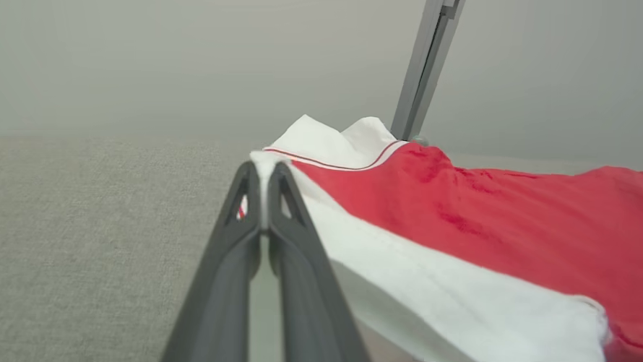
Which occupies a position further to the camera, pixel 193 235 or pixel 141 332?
pixel 193 235

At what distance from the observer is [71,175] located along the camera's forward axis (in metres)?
0.30

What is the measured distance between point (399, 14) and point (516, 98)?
30.3 cm

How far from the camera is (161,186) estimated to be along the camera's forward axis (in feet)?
0.99

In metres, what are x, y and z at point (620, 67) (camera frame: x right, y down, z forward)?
(0.569, -0.217, 0.715)

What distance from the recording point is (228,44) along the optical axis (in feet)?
1.95

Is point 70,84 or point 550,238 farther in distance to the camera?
point 70,84

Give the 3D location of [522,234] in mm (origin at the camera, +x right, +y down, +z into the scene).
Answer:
(151, 39, 292)

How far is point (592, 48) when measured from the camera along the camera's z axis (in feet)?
2.26

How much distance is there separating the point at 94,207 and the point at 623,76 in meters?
0.92

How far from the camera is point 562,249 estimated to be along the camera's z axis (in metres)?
0.29

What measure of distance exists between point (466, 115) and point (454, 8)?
0.21 metres

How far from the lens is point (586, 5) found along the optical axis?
2.101 ft

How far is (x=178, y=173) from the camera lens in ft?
1.06

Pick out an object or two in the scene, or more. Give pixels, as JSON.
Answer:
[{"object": "white cloth", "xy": [462, 325]}]

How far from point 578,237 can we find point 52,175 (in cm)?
44.8

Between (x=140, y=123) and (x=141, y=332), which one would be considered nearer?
(x=141, y=332)

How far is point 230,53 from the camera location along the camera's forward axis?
0.60 meters
